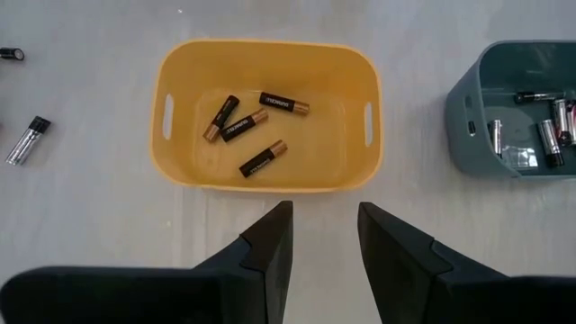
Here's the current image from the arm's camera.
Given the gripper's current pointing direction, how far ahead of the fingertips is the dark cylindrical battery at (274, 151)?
13.3 centimeters
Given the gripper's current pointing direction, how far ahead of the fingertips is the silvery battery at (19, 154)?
12.5 centimeters
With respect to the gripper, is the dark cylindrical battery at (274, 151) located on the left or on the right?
left
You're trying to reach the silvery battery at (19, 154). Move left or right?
left
